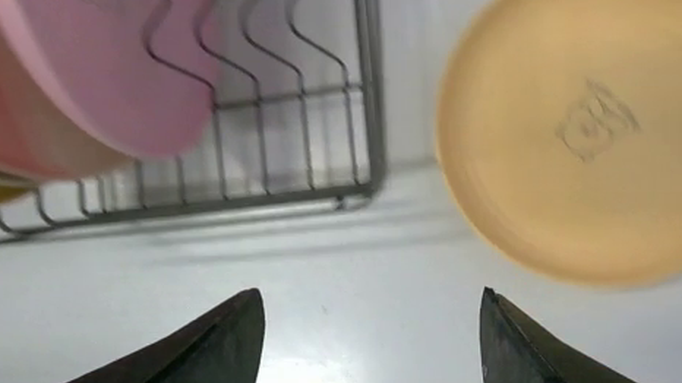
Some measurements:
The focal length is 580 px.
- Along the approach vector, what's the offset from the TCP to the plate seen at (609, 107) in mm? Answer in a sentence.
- Along the gripper's pointing direction, the plate seen at (609, 107) lies ahead of the fingertips by 211 mm.
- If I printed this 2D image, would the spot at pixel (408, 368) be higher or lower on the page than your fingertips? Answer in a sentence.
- In the 2D image, the spot at pixel (408, 368) appears lower than the fingertips.
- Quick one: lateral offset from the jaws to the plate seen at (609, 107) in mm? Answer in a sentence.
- The lateral move that lines the hand up with the plate seen at (609, 107) is 141 mm right.
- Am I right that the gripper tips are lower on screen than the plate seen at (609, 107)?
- Yes.
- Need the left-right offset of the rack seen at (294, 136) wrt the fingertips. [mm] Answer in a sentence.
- The sideways correction needed to align the end effector with the rack seen at (294, 136) is 60 mm left.
